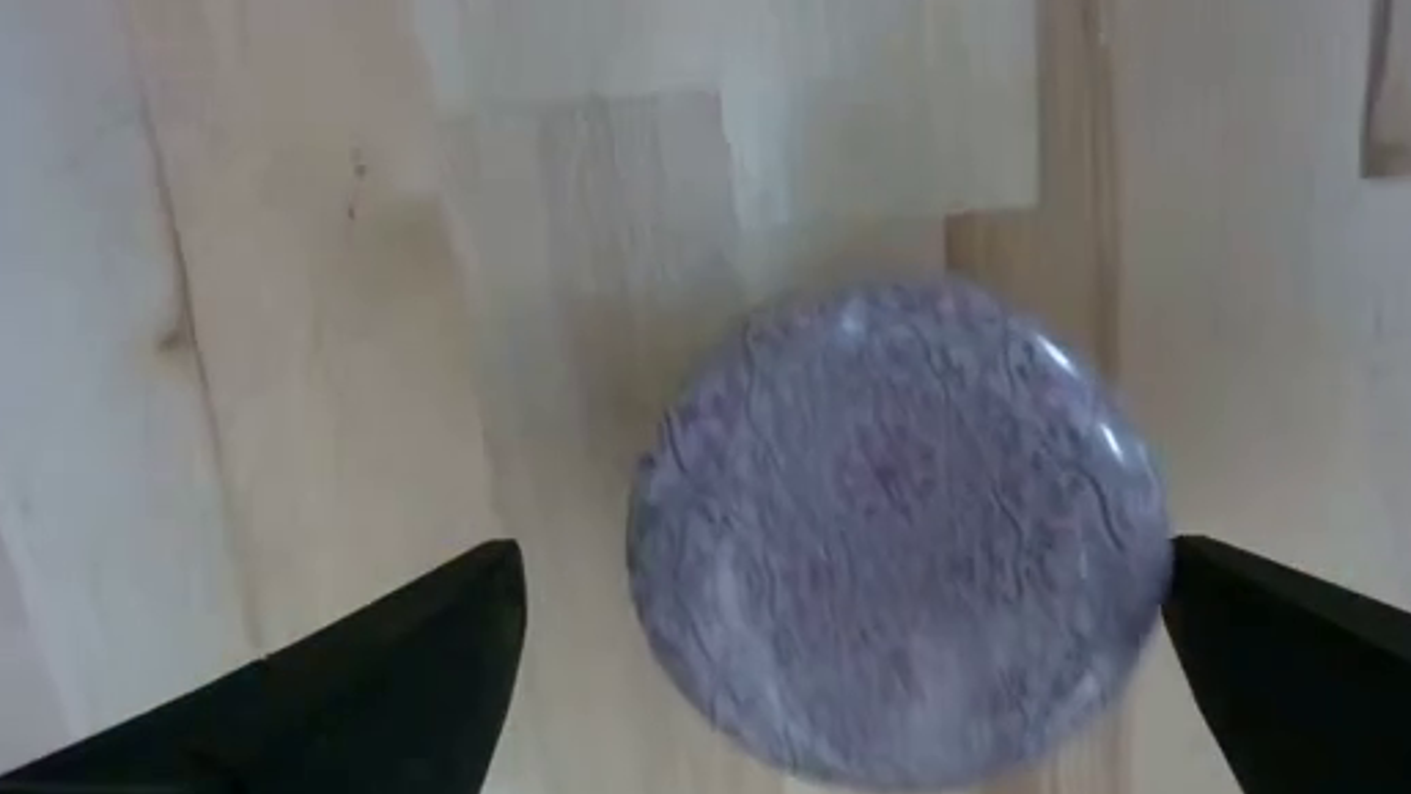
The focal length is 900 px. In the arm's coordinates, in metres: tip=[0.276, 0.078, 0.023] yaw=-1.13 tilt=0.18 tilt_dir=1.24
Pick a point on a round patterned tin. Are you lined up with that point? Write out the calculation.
Round patterned tin: at (899, 528)
Spot straight below the gripper: (871, 591)
Offset right in the picture ≈ 0.003 m
Offset up in the picture ≈ 0.011 m
Picture right, in the arm's axes = (cos(yaw), sin(yaw)) = (cos(-1.13), sin(-1.13)) = (0.427, -0.904)
Picture up, in the arm's axes = (-sin(yaw), cos(yaw)) = (0.904, 0.427)
Move = offset right × picture right + offset up × picture up = 0.003 × (0.427, -0.904) + 0.011 × (0.904, 0.427) = (0.011, 0.002) m
Target = tip + move = (0.276, 0.078) + (0.011, 0.002) = (0.287, 0.080) m
Distance to move = √(0.011² + 0.002²) = 0.011 m
Lined up (within 0.02 m)? 0.011 < 0.02, so yes
